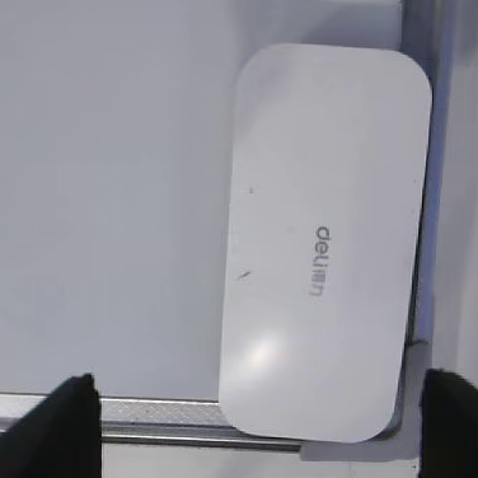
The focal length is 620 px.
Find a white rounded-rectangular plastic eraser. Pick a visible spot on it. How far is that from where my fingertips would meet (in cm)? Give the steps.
Where the fingertips would meet: pixel (257, 412), depth ≈ 12.1 cm
White rounded-rectangular plastic eraser: pixel (332, 120), depth ≈ 20.3 cm
Ahead = object depth − fingertip depth = 20.3 − 12.1 = 8.2 cm
Right of the fingertips ≈ 2.3 cm
Down from the fingertips ≈ -7.8 cm
Total distance = √(ahead² + right² + down²) = √(8.2² + 2.3² + (-7.8)²) = 11.5 cm
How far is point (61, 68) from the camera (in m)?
0.231
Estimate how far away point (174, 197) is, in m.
0.239
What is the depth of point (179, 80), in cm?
23.1
